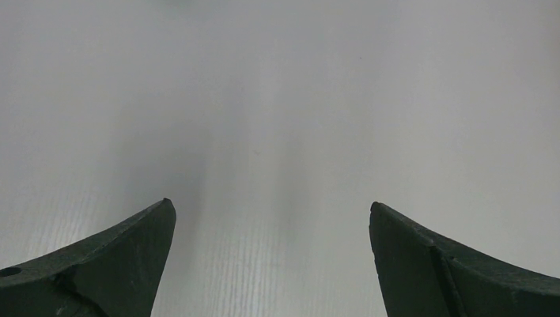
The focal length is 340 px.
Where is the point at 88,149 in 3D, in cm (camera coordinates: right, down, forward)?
(-13.1, -0.6, 23.0)

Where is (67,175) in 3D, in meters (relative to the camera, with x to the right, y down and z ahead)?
(-0.141, 0.012, 0.222)

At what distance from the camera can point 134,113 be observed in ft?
0.811

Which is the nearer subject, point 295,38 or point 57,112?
point 57,112

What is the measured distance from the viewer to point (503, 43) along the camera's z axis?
451 mm

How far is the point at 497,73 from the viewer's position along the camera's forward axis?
0.434m

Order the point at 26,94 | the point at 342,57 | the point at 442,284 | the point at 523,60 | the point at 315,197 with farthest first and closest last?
the point at 523,60 > the point at 342,57 > the point at 315,197 > the point at 26,94 > the point at 442,284

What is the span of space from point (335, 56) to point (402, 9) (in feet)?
0.388

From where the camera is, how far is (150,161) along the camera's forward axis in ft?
0.805

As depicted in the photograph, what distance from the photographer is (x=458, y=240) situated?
352 mm

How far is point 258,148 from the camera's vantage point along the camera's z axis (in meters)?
0.281

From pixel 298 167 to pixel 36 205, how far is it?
191 millimetres

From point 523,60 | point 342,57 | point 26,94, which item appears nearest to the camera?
point 26,94

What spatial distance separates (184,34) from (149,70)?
0.043m

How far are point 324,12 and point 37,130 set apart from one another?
266 mm

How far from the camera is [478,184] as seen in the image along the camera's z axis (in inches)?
15.01

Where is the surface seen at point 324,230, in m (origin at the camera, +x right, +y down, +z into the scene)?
(0.038, 0.062, 0.291)

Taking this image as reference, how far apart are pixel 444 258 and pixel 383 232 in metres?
0.043

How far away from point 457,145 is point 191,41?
29.7 cm

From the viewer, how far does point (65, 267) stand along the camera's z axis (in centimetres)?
7.5

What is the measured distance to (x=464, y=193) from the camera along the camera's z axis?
0.369 m

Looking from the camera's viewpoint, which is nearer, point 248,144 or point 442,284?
point 442,284

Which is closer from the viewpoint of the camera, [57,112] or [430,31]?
[57,112]
